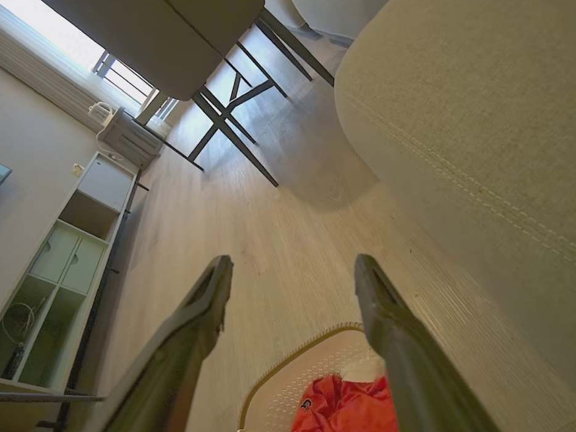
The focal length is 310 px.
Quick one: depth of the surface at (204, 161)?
6.7 ft
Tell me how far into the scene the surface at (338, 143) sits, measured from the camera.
3.3 ft
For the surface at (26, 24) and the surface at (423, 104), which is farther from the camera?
The surface at (26, 24)
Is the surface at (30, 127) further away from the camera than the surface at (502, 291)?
Yes
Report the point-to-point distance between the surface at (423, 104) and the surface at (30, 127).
11.8 ft
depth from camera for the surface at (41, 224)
7.3 ft
